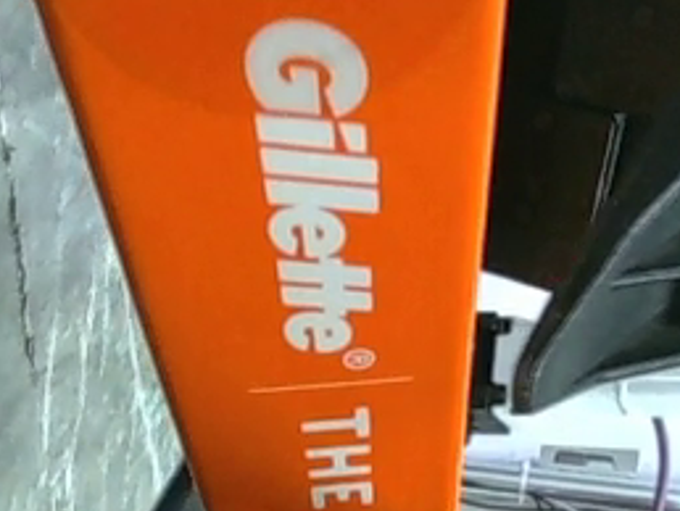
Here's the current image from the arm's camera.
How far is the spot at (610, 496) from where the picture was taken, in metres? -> 1.024 metres
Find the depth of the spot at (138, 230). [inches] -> 2.9 inches
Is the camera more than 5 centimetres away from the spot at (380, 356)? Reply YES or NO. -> YES
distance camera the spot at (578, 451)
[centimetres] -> 102.6 centimetres
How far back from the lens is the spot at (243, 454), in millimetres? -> 94 millimetres
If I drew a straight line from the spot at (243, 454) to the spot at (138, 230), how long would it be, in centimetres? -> 2.9 centimetres
